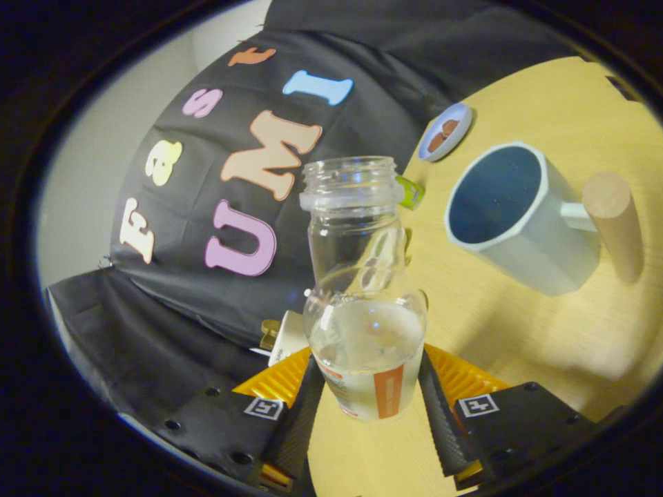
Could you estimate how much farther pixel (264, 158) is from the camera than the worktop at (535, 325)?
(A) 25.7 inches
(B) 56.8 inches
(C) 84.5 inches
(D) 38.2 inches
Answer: (A) 25.7 inches
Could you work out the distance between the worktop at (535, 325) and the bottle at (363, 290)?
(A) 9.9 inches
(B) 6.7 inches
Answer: (B) 6.7 inches
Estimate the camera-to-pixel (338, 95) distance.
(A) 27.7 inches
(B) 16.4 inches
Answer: (A) 27.7 inches
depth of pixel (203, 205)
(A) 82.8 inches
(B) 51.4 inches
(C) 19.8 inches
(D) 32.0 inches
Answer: (D) 32.0 inches
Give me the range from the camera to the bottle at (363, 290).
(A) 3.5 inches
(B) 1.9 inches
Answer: (A) 3.5 inches
